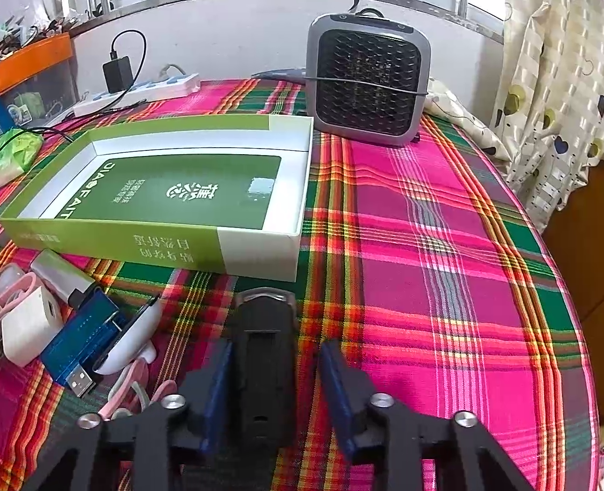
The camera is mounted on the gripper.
Is the grey fan heater seen at (369, 78) more in the foreground than the blue USB module seen at (82, 339)? Return a boolean.
False
what is distance of the white charger seen at (31, 328) to the camera
Around 94 mm
If you stretched a string from the open green box seen at (164, 241) straight to the white charger seen at (31, 328), how long would it be?
Around 91 mm
Need depth of the open green box seen at (164, 241) from the camera.
Around 134 mm
What is the depth value of the spot at pixel (219, 386)?
Around 80 mm
Tell me how far into the scene the spot at pixel (60, 324) sits, measured from the camera.
Around 112 mm
